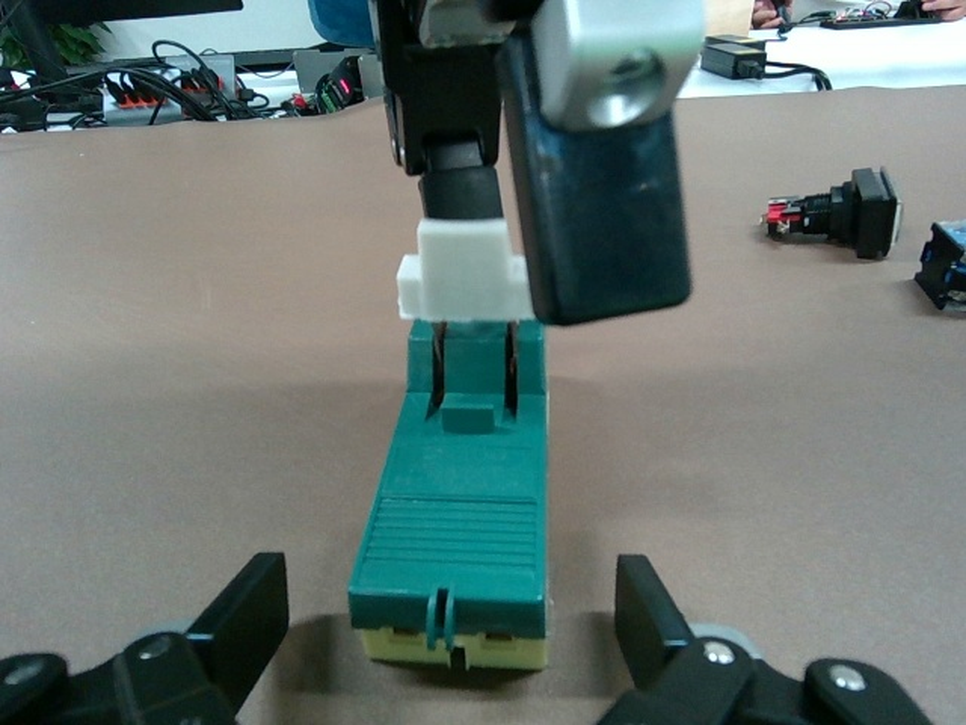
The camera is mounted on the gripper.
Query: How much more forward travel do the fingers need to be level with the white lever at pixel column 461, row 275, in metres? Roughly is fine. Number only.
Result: 0.01
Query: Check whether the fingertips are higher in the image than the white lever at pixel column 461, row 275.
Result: no
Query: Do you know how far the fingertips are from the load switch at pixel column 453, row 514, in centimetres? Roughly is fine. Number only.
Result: 4
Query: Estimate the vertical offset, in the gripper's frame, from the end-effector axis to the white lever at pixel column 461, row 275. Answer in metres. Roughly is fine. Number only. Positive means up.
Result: 0.09
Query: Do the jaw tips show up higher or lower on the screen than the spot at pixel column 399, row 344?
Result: lower
